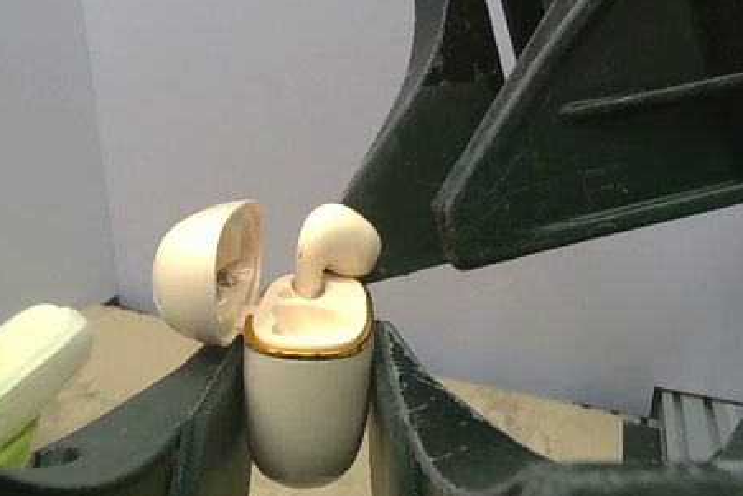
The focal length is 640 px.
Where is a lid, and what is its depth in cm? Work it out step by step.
Position in the image: (208, 259)
Endpoints: (206, 210), (206, 343)
Apparent size = 343 - 210 = 133 px
True size ~ 2.3 cm
Distance from the camera = focal length * true size / apparent size = 640 * 2.3 / 133 = 11.1 cm
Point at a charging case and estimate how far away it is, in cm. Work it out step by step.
Position in the image: (307, 350)
Endpoints: (205, 210), (358, 450)
Apparent size = sqrt((358 - 205)**2 + (450 - 210)**2) = 285 px
True size ~ 4.9 cm
Distance from the camera = focal length * true size / apparent size = 640 * 4.9 / 285 = 11.0 cm
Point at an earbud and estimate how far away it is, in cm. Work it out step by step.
Position in the image: (340, 243)
Endpoints: (297, 247), (377, 258)
Apparent size = sqrt((377 - 297)**2 + (258 - 247)**2) = 81 px
True size ~ 1.8 cm
Distance from the camera = focal length * true size / apparent size = 640 * 1.8 / 81 = 14.2 cm
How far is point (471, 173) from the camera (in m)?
0.112
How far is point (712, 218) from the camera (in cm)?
61.8
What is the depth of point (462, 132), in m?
0.179
